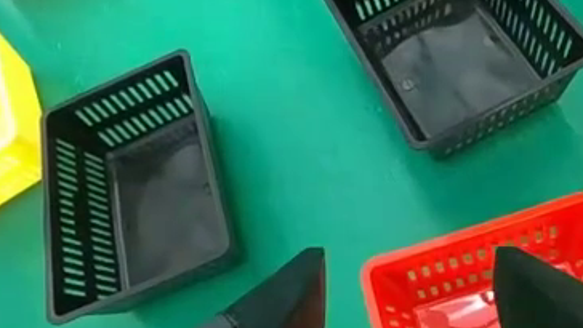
**Question:** How should the TCP move, along its own three axes, to reach the black basket @ (473, 47)? Tell me briefly.
**Answer:** Approximately 6.4cm right, 1.6cm up and 25.9cm forward.

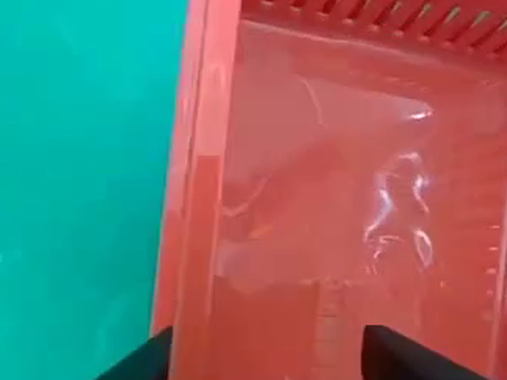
**Question:** How should the TCP move, along its own three axes, to reach the red basket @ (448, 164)? Tell me briefly.
**Answer:** Approximately 6.0cm right, 2.7cm up and 6.6cm forward.

